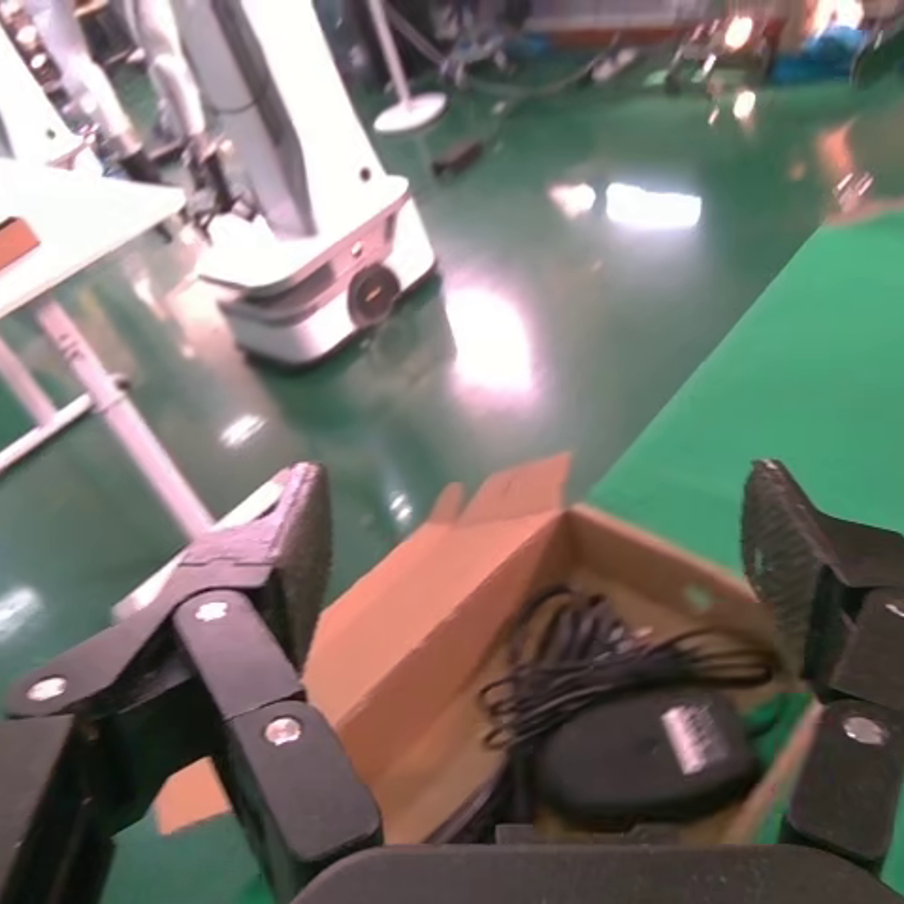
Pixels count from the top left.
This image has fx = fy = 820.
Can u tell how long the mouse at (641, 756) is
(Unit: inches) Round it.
Somewhere around 4 in.

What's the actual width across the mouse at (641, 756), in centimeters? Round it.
Something like 6 cm.

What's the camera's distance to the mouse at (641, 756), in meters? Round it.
Its depth is about 0.39 m.

